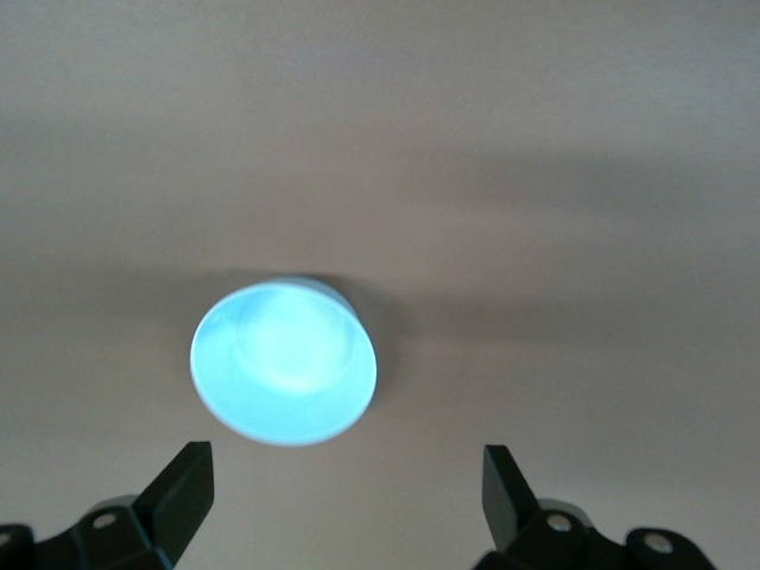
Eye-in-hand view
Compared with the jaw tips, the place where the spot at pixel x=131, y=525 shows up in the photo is lower.
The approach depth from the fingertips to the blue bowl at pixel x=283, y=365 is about 18cm.
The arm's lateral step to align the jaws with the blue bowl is 6cm to the left.
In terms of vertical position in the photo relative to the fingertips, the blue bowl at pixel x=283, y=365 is further up.
